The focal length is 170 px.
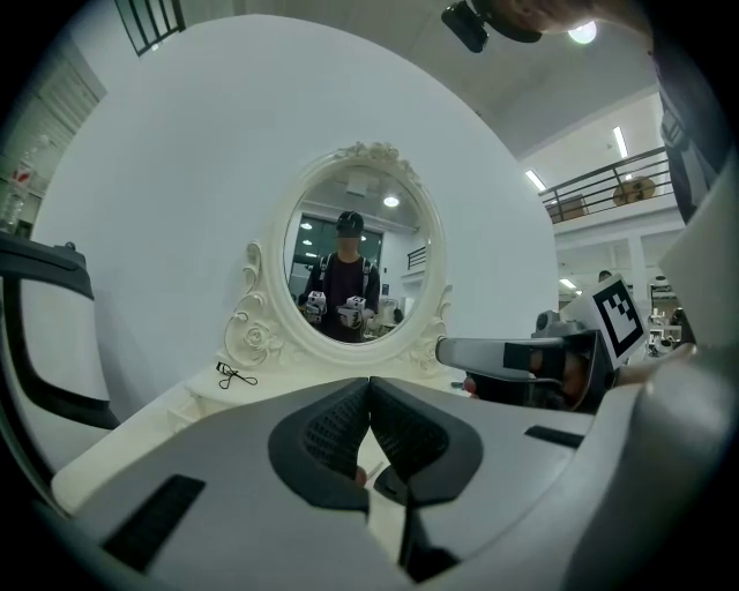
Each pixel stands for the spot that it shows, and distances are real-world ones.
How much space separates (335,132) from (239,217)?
16.66 inches

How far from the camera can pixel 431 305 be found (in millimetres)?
548

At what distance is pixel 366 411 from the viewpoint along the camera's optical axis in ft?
0.319

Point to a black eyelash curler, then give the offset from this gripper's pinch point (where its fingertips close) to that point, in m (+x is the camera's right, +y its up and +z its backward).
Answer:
[233,373], offset (-0.311, -0.127, -0.210)

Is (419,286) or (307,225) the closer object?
(307,225)

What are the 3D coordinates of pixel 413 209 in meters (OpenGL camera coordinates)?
(0.168, 0.308, -0.590)

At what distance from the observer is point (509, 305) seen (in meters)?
0.736

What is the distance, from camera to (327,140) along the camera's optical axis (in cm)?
45.7

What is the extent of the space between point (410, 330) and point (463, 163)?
32.55 inches

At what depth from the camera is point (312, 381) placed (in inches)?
16.30

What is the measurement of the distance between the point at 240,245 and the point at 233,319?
0.640 ft

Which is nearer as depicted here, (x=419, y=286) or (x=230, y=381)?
(x=230, y=381)

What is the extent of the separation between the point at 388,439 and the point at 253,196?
0.582m

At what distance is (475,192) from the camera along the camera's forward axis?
0.675 m

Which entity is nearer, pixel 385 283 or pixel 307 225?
pixel 307 225

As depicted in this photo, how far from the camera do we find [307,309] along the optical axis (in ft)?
1.528

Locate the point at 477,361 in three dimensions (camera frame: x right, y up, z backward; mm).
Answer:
(89, -55, -123)

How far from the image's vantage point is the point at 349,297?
20.31 inches
